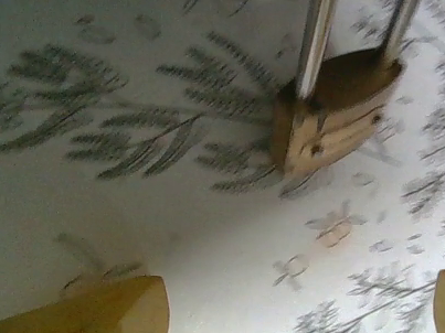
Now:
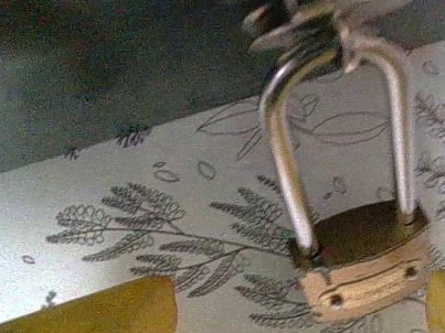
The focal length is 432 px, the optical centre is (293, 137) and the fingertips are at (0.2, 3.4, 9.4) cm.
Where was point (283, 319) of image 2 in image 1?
[246, 183]
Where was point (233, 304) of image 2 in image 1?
[194, 177]
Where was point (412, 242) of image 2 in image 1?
[390, 86]
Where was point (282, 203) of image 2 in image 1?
[236, 63]
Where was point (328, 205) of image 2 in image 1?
[280, 64]
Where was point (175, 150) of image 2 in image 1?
[103, 2]
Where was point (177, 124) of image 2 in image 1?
out of view
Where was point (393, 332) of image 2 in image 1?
[341, 180]
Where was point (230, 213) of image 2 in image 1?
[181, 77]
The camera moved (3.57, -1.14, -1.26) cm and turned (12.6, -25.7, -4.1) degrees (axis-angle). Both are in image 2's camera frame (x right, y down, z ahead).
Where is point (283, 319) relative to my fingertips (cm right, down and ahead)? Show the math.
Match in image 1: (246, 183)
Lens distortion: small
With the camera's turn undone = (246, 183) rotated by (-12.6, 25.7, 4.1) degrees = (442, 294)
Shift in x = 442 − 283 = 159 px
Pixels from centre = 442 − 293 = 149 px
Depth = (focal length × move right − pixels from centre × move ahead) / shift = (432 × 3.57 − 149 × (-1.26)) / 159 = (1542.24 − (-187.74)) / 159 = 1729.98 / 159 = 10.9 cm
Right of the camera = (x − centre x) × depth / focal length = (283 − 293) × 10.9 / 432 = -0.3 cm
Down from the camera = (y − centre y) × depth / focal length = (319 − 137) × 10.9 / 432 = 4.6 cm
From the fingertips = (right, down, depth) − fingertips = (-0.3, 4.6, 10.9) − (0.2, 3.4, 9.4) = (-0.5, 1.2, 1.5) cm
Would closing now pinch that exact spot? maybe
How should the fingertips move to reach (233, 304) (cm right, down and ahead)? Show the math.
Match in image 1: (194, 177)
Lens distortion: small
With the camera's turn undone = (194, 177) rotated by (-12.6, 25.7, 4.1) degrees = (385, 277)
Shift in x = 385 − 233 = 152 px
Pixels from centre = 385 − 293 = 92 px
Depth = (focal length × move right − pixels from centre × move ahead) / shift = (432 × 3.57 − 92 × (-1.26)) / 152 = (1542.24 − (-115.92)) / 152 = 1658.16 / 152 = 10.9 cm
Right of the camera = (x − centre x) × depth / focal length = (233 − 293) × 10.9 / 432 = -1.5 cm
Down from the camera = (y − centre y) × depth / focal length = (304 − 137) × 10.9 / 432 = 4.2 cm
From the fingertips = (right, down, depth) − fingertips = (-1.5, 4.2, 10.9) − (0.2, 3.4, 9.4) = (-1.7, 0.8, 1.5) cm
Would closing now pinch that exact spot? maybe
